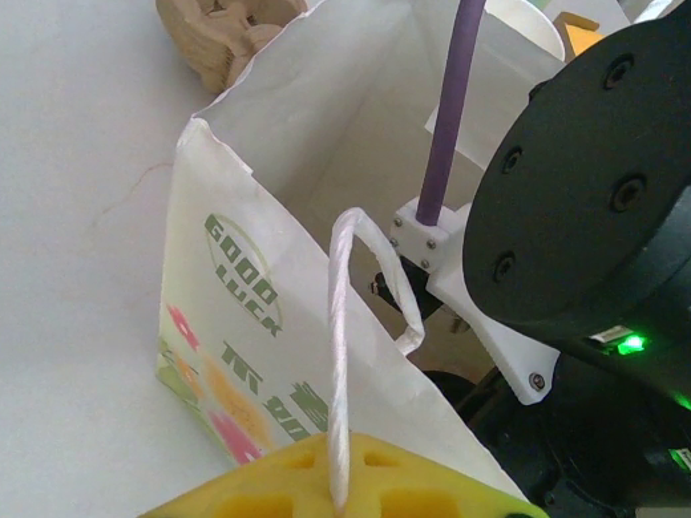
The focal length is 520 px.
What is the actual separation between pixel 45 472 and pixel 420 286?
0.254 meters

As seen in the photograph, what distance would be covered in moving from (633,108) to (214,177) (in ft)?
0.292

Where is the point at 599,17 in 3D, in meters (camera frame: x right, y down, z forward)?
(0.362, -0.343, 0.751)

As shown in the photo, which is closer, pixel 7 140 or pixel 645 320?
pixel 645 320

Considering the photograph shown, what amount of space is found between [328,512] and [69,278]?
336mm

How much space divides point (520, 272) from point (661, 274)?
2.5cm

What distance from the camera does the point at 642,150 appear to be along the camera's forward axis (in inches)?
3.15

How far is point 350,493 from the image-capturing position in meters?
0.070

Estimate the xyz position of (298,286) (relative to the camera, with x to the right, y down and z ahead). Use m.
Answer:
(-0.012, 0.007, 0.127)

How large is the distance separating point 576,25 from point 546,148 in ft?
2.019

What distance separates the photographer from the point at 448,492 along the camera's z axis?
0.231 feet

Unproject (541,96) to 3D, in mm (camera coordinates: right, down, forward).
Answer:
(42, -35, 114)

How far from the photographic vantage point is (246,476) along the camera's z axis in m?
0.075

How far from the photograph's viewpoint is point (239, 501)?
70 millimetres

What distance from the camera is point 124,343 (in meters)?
0.341

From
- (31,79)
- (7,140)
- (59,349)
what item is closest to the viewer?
(59,349)

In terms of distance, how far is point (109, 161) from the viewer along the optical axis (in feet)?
1.289

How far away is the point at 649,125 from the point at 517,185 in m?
0.030

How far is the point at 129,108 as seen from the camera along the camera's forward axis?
0.419 metres

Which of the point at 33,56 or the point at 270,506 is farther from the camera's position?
the point at 33,56

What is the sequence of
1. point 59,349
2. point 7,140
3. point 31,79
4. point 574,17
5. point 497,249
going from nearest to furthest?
point 497,249
point 59,349
point 7,140
point 31,79
point 574,17

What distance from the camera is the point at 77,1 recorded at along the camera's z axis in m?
0.447

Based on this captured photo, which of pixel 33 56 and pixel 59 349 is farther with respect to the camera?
pixel 33 56
